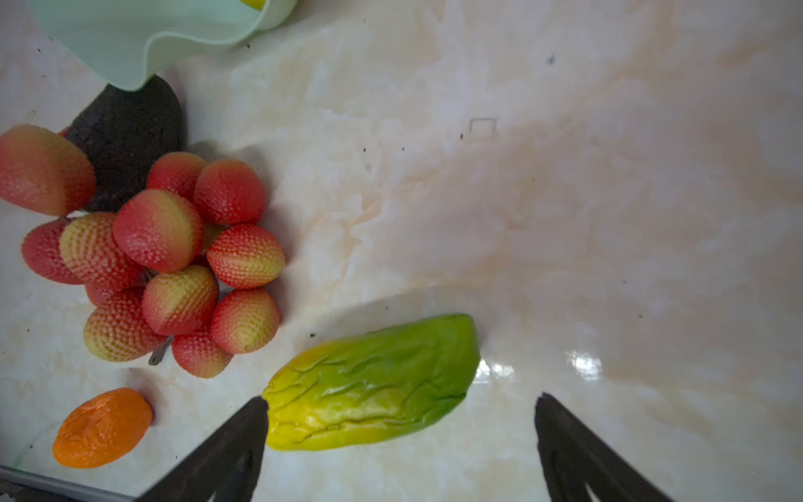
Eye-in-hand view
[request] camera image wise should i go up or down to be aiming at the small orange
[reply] Down.
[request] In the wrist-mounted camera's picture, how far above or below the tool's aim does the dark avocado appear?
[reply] Up by 6.8 centimetres.
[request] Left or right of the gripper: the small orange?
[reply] Left.
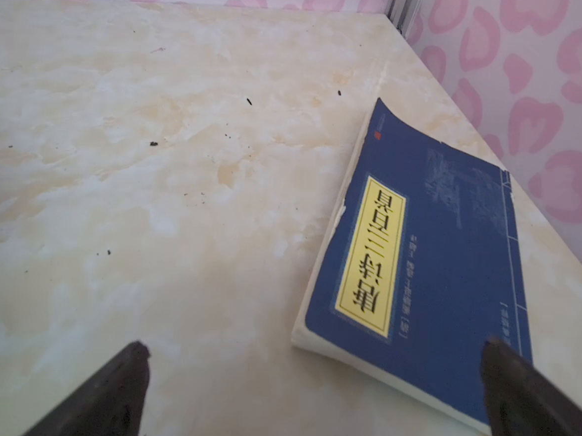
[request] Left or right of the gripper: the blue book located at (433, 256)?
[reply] Right.
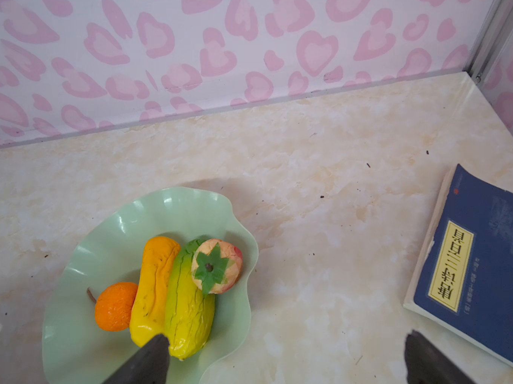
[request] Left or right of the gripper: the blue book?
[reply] Right.
